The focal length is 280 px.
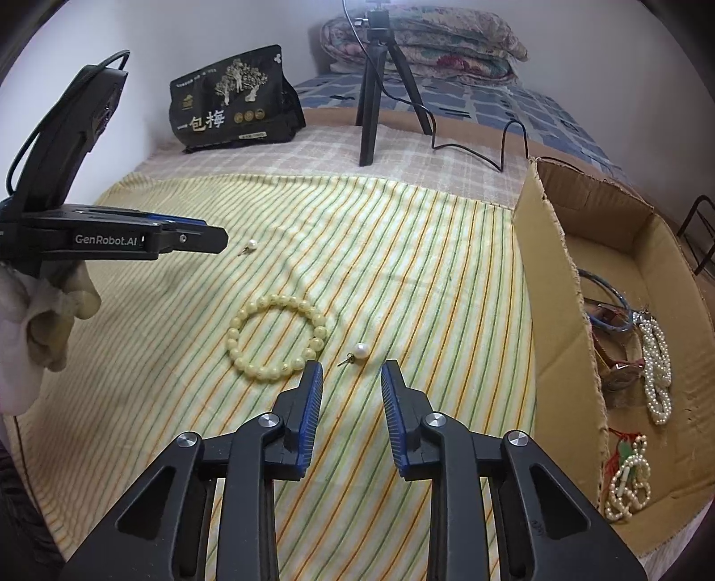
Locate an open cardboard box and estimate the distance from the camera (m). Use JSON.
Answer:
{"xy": [559, 286], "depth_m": 0.111}

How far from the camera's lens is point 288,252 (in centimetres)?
20.1

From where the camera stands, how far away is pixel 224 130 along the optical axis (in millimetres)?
336

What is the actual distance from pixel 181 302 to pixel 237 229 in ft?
0.270

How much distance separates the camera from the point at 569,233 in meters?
0.190

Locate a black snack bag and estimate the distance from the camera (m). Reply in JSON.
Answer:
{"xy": [233, 101], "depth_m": 0.305}

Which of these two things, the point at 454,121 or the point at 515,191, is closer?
the point at 515,191

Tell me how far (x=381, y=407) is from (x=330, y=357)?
4.0 cm

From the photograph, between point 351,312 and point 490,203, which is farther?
point 490,203

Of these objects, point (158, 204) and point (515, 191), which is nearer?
point (515, 191)

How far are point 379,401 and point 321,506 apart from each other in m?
0.063

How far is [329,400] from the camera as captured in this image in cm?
13.6

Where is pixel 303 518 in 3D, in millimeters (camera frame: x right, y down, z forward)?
(-23, 107, 101)

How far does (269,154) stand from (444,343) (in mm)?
316

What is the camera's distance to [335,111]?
1.352 ft

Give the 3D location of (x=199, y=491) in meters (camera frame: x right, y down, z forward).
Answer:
(-0.039, 0.050, 0.049)

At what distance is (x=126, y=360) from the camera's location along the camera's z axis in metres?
0.155

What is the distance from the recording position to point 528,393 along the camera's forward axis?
0.412ft

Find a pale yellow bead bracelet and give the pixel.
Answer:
(275, 338)

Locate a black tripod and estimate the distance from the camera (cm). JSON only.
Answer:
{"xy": [373, 90], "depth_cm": 24.5}

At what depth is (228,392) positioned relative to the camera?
14.1 cm
